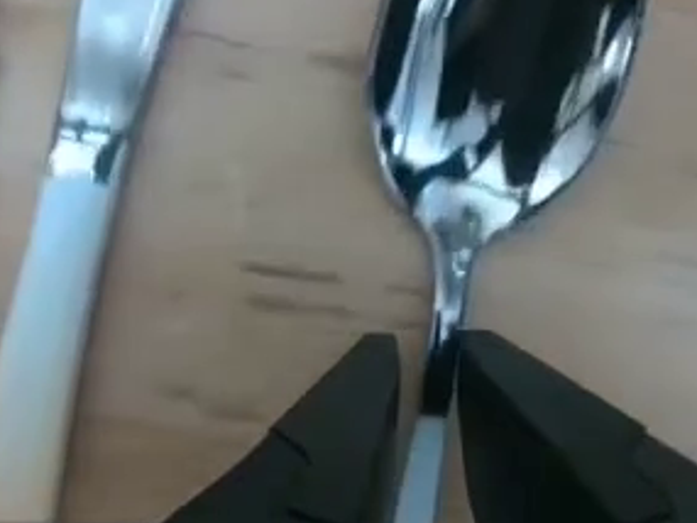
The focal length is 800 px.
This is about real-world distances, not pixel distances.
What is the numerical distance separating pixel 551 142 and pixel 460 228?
1.7cm

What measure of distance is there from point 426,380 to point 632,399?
3.2 centimetres

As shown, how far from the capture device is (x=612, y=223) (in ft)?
0.386

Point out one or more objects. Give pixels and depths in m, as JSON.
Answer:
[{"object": "knife", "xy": [121, 76], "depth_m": 0.105}, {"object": "spoon", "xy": [512, 15], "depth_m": 0.106}]

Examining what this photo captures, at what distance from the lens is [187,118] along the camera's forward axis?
0.108 meters

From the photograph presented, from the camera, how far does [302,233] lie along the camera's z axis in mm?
111

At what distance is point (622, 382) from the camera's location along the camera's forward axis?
119 mm

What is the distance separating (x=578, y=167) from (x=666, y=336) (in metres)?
0.030

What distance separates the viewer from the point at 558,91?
0.108 meters

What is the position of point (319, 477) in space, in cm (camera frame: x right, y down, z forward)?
(-0.2, 1.8, 6.5)

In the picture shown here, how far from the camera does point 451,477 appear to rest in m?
0.115

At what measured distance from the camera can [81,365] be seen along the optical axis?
107 mm

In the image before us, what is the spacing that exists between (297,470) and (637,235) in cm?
7.4

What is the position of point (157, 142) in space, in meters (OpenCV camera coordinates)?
(-0.026, -0.016, 0.107)

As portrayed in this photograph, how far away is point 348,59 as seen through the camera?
111mm
